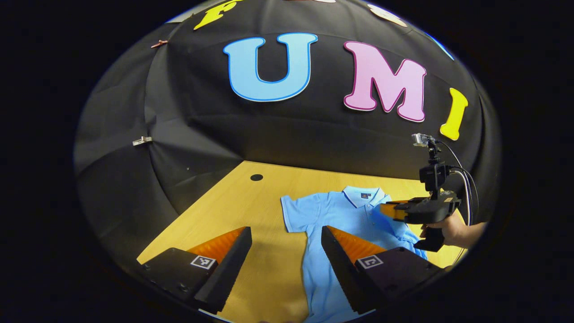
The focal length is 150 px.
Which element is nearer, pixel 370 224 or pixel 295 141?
pixel 370 224

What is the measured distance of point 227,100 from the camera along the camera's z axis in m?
0.461

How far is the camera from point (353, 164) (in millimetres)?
562

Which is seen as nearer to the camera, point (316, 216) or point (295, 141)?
point (316, 216)

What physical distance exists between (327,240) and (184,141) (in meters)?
0.704

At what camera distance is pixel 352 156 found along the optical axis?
0.537 meters

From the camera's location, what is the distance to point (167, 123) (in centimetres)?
46.4

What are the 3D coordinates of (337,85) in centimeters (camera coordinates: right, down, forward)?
(16.3, -28.4, 36.6)

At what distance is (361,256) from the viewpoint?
0.076 meters

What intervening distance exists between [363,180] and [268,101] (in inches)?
20.67

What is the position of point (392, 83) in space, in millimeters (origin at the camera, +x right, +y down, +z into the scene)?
(356, -306, 301)

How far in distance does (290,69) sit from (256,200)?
0.501 metres

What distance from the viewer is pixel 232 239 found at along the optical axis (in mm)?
115

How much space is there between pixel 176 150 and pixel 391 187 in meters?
0.993

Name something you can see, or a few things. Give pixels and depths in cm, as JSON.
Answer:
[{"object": "light-blue short-sleeved polo shirt", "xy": [341, 215], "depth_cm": 38.7}, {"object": "pale wooden desk", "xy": [233, 201], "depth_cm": 44.6}]

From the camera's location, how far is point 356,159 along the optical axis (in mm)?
541

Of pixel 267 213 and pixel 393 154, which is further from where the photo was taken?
pixel 393 154

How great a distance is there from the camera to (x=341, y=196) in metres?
0.473
